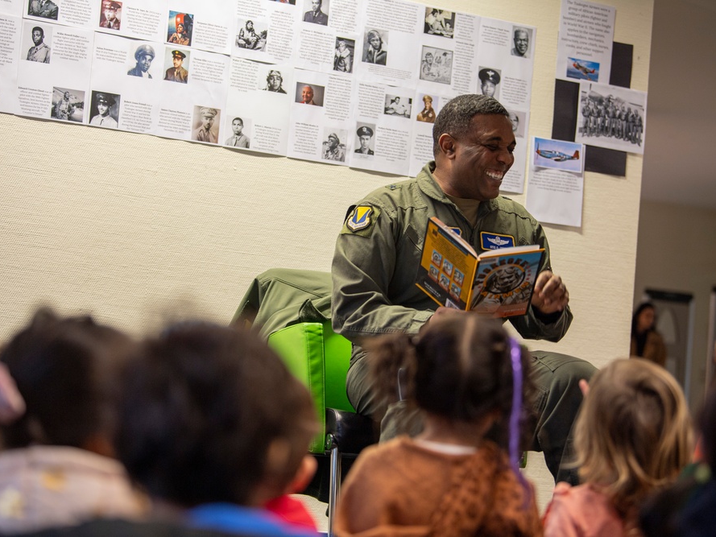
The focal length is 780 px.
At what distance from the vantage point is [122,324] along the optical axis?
8.29ft

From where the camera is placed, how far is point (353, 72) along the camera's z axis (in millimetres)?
2734

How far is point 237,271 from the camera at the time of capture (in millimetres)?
2619

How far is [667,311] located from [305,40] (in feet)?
27.0

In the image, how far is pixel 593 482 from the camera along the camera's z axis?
50.2 inches

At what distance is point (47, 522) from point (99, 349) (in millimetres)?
231

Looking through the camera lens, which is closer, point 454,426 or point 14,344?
point 14,344

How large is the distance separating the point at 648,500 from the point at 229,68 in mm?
2033

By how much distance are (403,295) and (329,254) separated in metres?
0.54

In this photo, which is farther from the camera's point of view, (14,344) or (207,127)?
(207,127)

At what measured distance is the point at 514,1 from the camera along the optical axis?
292 centimetres

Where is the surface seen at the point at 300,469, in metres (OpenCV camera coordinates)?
(-0.07, 0.23, 0.91)

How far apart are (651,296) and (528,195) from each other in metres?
7.42

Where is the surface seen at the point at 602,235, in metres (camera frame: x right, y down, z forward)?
(0.93, -0.13, 2.98)

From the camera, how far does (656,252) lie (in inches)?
395

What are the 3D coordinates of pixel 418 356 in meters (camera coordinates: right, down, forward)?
(0.10, 0.15, 1.35)

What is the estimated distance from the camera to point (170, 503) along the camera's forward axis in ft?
2.60

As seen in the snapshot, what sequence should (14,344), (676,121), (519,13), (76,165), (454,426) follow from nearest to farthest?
1. (14,344)
2. (454,426)
3. (76,165)
4. (519,13)
5. (676,121)

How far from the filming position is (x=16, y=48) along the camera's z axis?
2.44 m

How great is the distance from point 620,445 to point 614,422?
0.04 metres

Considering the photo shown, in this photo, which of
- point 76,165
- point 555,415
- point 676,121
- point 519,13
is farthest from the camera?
point 676,121

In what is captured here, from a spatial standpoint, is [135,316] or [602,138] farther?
[602,138]

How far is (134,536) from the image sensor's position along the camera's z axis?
2.07 ft
